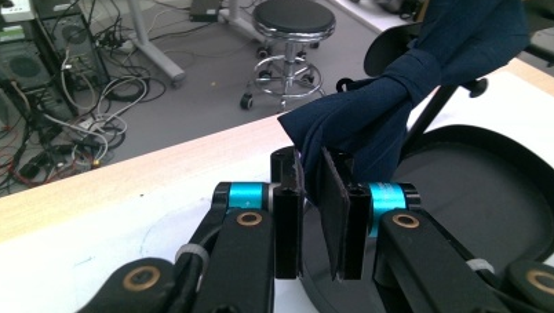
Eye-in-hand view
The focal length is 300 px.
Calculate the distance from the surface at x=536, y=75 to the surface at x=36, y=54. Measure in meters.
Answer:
1.5m
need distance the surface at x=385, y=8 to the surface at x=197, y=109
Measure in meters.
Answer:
1.7m
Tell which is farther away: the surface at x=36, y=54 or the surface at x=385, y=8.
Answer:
the surface at x=385, y=8
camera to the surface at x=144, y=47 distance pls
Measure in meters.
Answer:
1.6m
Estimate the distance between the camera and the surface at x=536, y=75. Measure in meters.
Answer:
0.5m
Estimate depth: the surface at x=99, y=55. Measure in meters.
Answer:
1.4m
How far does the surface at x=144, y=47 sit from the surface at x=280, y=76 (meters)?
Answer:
0.8m
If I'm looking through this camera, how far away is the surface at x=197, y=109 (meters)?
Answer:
1.4m
